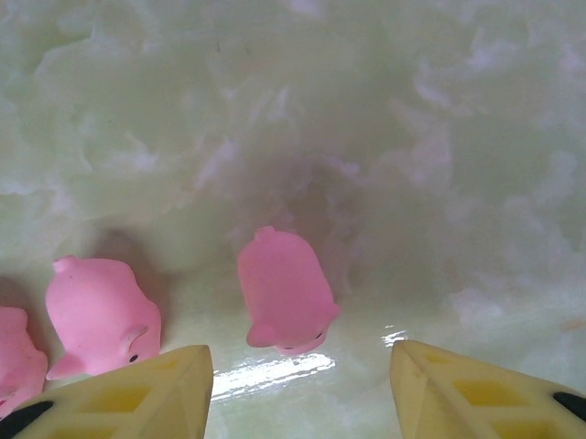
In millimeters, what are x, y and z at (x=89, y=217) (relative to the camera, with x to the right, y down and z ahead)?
(-82, -1, 141)

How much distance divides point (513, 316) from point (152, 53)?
181 mm

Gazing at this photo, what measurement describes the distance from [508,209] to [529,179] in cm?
1.5

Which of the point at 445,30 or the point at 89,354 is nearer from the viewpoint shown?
the point at 89,354

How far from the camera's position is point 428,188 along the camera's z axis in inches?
5.66

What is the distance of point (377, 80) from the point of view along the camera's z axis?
142mm

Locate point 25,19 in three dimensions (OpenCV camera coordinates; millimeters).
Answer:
(-105, -78, 138)

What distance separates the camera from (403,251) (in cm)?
14.4

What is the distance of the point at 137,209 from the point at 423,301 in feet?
0.397

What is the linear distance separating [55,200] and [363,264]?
0.126m

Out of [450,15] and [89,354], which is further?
[450,15]

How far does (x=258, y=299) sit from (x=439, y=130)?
0.097m

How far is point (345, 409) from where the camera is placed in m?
0.146

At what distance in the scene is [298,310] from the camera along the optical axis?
4.67 inches

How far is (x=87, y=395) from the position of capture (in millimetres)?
64

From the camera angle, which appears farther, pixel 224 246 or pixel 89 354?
pixel 224 246

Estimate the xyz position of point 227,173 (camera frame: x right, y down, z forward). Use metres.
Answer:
(-0.027, -0.019, 0.142)

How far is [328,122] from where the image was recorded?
0.466 ft

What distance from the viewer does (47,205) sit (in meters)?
0.140

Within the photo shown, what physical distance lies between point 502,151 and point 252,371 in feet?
0.446

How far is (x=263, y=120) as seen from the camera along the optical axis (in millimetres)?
141
